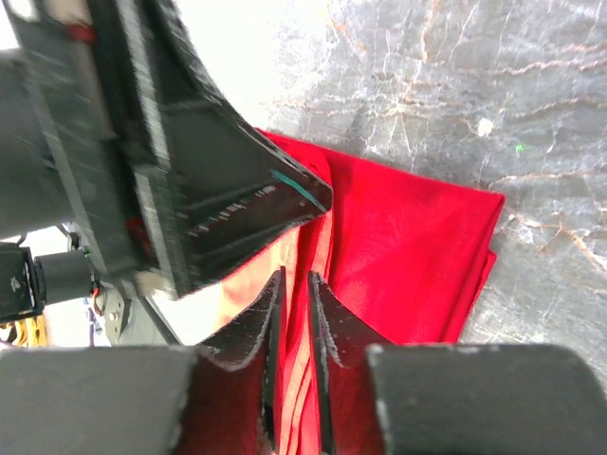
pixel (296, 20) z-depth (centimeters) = 21.0
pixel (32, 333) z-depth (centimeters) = 72.4
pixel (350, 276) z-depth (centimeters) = 19.9
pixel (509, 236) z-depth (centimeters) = 14.8
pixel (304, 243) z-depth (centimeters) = 20.9
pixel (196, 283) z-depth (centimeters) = 12.8
